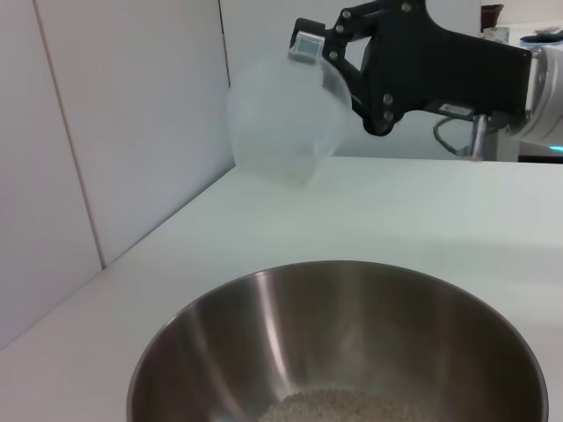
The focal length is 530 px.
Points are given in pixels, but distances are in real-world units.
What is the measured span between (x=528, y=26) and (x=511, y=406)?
2218 mm

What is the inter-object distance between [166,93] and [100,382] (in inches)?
15.76

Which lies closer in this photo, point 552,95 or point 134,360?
point 552,95

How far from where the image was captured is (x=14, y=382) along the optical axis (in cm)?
44.5

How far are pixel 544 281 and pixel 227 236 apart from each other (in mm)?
344

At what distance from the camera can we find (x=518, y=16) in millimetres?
2311

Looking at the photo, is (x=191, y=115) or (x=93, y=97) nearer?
(x=93, y=97)

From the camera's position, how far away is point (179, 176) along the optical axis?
2.457 ft

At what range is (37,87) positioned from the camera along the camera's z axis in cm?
50.1

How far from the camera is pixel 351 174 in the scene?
0.804 m

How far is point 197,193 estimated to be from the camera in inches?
31.37

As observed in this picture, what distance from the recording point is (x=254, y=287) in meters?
0.397

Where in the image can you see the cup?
[284, 120]

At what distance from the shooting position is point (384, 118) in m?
0.363

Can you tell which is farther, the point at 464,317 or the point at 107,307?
the point at 107,307

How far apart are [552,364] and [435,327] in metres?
0.113

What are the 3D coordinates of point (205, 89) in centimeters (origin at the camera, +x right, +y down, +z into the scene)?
(-10.5, -18.7, 80.8)

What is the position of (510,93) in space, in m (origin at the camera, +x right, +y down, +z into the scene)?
(0.154, -0.079, 0.356)
